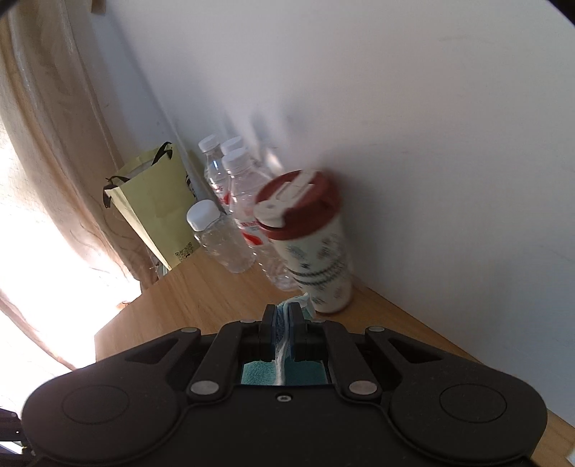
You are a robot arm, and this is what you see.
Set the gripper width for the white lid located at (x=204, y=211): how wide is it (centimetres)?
6.3 cm
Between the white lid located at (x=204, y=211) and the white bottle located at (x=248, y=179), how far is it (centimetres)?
20.0 cm
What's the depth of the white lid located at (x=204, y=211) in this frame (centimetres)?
48.4 cm
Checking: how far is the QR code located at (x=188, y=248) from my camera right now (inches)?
23.8 in
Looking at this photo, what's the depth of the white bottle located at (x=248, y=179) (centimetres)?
31.9 cm
